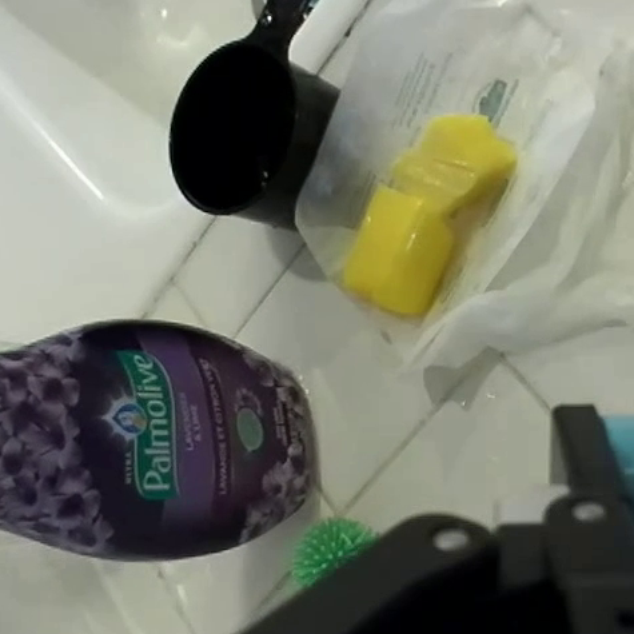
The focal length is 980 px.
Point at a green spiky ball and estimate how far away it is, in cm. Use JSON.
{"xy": [321, 539], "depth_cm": 41.9}
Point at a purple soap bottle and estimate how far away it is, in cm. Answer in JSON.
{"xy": [107, 439], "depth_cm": 36.5}
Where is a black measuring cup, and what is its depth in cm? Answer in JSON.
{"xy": [256, 106], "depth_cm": 44.4}
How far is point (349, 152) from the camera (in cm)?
42.6
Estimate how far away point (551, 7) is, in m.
0.416
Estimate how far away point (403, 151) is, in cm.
42.1
